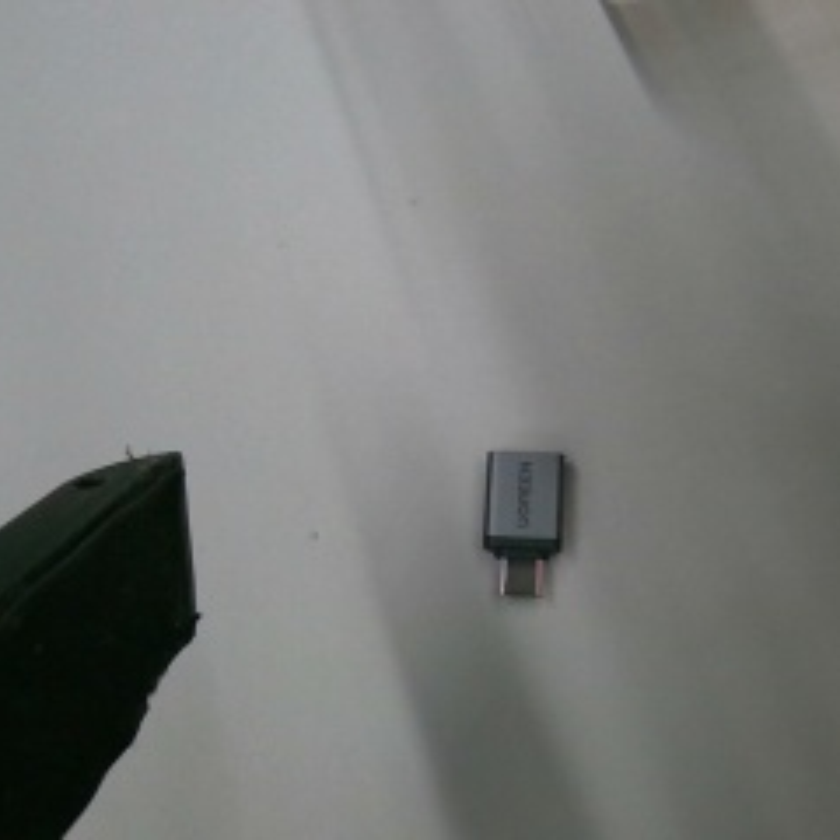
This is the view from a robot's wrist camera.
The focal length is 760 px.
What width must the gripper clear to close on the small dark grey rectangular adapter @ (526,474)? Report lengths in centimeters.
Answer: 1.4 cm.
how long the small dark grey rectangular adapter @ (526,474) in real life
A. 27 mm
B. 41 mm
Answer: A
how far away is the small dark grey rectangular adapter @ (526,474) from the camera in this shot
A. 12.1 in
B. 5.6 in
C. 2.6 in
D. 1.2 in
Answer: B
